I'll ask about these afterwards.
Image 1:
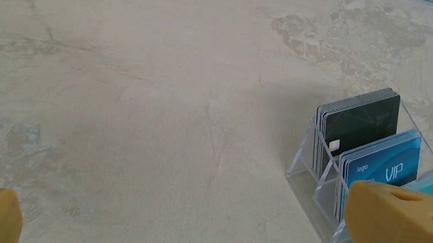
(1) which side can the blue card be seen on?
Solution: Right
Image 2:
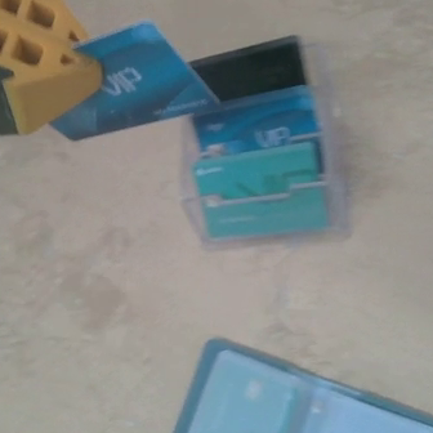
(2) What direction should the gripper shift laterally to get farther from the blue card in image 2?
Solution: Right
